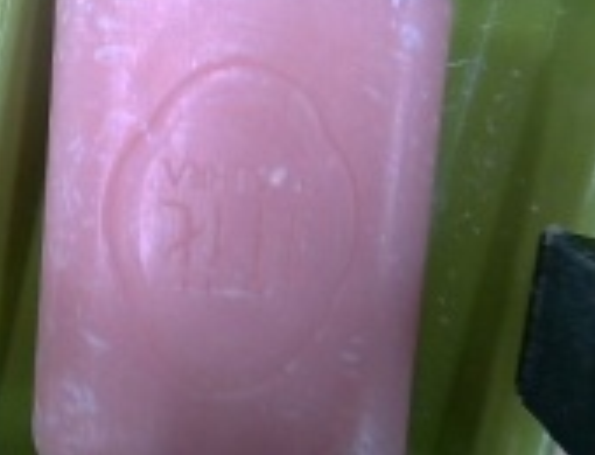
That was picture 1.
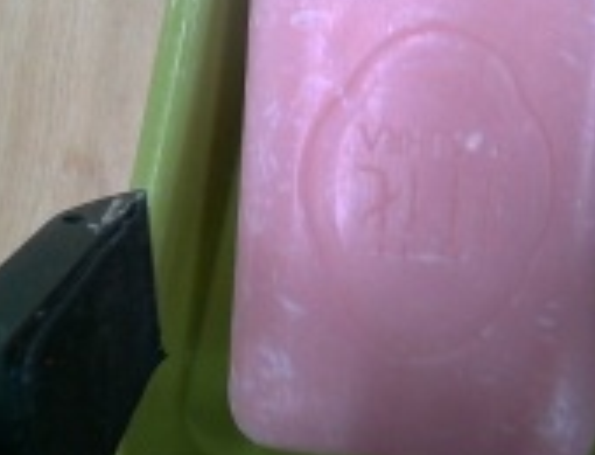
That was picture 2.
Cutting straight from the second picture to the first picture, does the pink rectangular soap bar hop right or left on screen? Left.
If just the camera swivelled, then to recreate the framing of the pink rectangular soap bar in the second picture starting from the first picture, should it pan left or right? Left.
